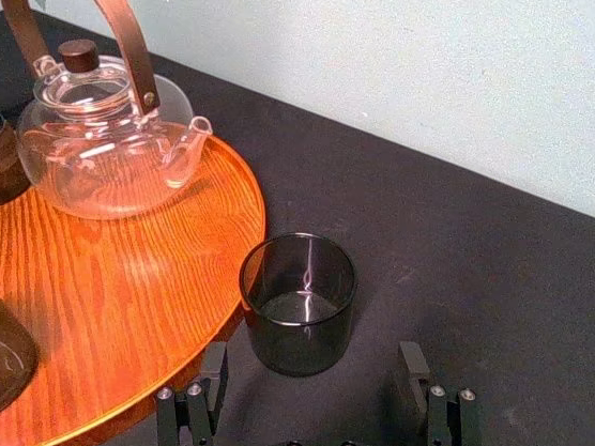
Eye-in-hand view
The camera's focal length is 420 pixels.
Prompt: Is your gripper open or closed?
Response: Open

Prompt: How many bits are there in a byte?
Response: Eight

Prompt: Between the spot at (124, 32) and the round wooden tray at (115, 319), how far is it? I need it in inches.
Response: About 7.2 inches.

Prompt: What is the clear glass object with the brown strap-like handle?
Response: A glass teapot

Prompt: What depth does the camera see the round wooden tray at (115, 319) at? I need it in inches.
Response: About 10.9 inches.

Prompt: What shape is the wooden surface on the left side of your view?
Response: It is round, with a curved edge.

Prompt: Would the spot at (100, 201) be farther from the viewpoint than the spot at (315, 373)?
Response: Yes.

